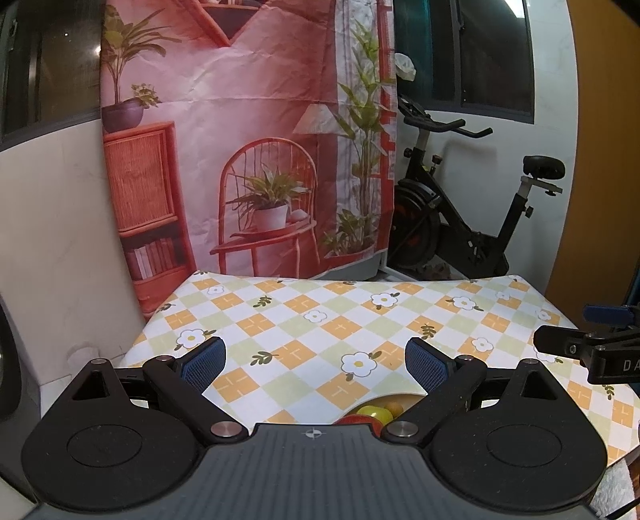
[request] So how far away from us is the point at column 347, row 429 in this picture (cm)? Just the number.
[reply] 6.0
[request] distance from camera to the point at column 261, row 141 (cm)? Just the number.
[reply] 93.4
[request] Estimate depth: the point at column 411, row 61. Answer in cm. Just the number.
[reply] 159.5
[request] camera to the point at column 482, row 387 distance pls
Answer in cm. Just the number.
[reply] 8.2
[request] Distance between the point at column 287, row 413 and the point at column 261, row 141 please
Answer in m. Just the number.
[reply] 0.854
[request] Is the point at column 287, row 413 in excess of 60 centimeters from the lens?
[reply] no
